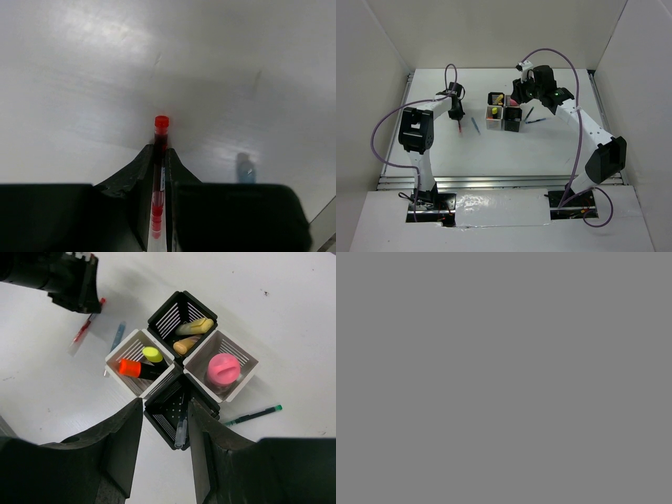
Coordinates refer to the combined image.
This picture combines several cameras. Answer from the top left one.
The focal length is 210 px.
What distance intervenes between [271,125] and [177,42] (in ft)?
0.283

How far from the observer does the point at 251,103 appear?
0.137m

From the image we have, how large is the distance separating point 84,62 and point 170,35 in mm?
55

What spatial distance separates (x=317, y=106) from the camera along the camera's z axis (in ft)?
0.452

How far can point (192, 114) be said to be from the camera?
0.141m

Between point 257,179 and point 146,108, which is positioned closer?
point 146,108

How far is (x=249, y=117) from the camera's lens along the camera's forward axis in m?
0.142

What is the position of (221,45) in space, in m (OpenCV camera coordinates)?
(0.032, -0.049, 0.122)

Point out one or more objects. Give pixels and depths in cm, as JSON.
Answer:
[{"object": "red pen", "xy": [161, 123], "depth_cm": 13.9}]

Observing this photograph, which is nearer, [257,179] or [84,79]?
[84,79]

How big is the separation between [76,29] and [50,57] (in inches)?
1.00

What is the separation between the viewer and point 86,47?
12.3cm

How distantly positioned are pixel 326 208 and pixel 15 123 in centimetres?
25.8

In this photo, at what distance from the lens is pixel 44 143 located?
0.153 m

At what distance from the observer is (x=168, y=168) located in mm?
101

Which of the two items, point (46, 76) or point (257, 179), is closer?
point (46, 76)

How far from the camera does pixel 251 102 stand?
13.7 centimetres

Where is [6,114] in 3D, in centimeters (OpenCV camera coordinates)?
(-11.3, -1.0, 14.3)
